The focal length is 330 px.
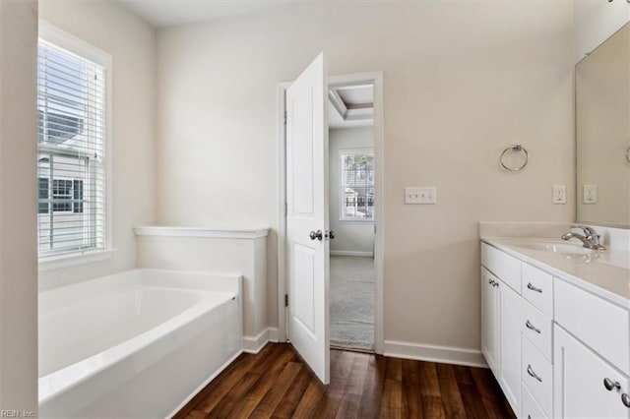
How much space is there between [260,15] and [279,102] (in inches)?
30.1

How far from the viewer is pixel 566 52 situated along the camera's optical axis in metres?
2.13

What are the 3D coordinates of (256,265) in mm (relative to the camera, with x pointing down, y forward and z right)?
(427, 2500, -450)

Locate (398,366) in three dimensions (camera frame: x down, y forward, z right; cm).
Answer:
(108, 224, 57)

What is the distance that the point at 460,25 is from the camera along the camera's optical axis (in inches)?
90.3

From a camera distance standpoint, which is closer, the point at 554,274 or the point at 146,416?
the point at 554,274

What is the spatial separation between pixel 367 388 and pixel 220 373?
3.13 feet

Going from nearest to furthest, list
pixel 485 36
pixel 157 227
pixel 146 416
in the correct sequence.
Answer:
1. pixel 146 416
2. pixel 485 36
3. pixel 157 227

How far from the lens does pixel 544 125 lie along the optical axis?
2.16m

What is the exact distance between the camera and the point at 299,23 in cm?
260

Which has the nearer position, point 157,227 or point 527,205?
point 527,205

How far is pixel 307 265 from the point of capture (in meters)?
2.26

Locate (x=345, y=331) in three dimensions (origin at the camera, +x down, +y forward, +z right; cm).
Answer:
(106, 282, 26)

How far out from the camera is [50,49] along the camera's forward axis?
212cm

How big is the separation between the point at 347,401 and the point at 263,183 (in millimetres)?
1676

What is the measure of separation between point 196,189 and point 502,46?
2598 millimetres

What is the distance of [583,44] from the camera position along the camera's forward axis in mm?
2033

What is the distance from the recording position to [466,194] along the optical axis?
229 cm

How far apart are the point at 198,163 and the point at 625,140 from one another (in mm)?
2917

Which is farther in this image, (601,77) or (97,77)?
(97,77)

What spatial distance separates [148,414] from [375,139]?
6.97 ft

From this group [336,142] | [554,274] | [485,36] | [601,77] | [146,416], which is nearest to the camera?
[554,274]

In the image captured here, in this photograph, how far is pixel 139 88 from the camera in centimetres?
280
